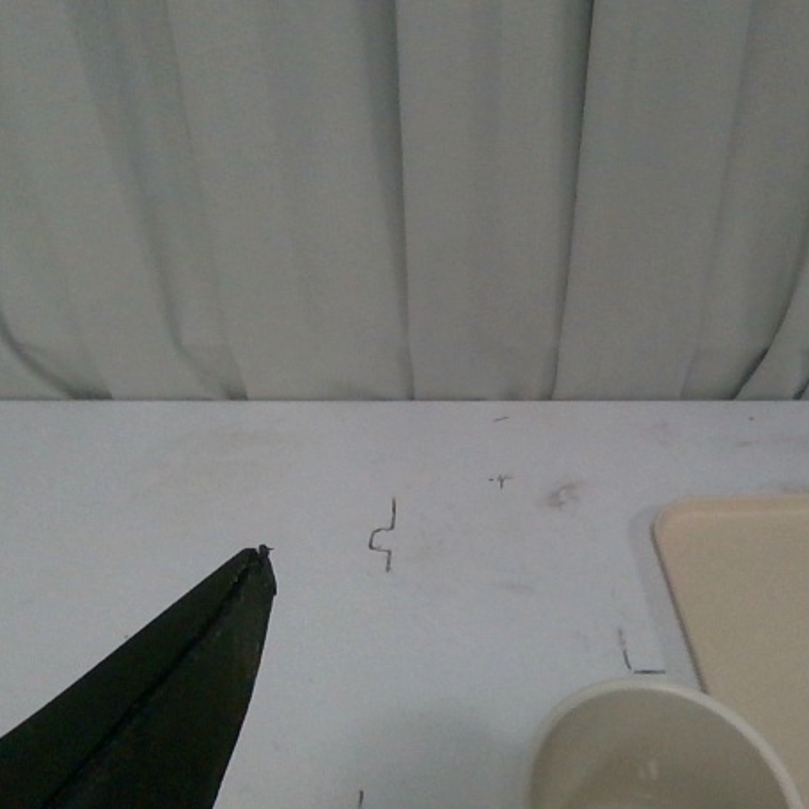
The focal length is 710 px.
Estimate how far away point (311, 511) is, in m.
0.491
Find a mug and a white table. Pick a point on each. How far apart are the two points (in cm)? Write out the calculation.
Mug: at (659, 749), depth ≈ 28.4 cm
White table: at (128, 492), depth ≈ 50.8 cm
Difference across the image ≈ 33.4 cm
Depth difference = 50.8 − 28.4 = 22.4 cm
Distance = √(difference across the image² + depth difference²) = √(33.4² + 22.4²) = 40.2 cm
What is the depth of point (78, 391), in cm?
60.9
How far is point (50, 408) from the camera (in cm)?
60.7
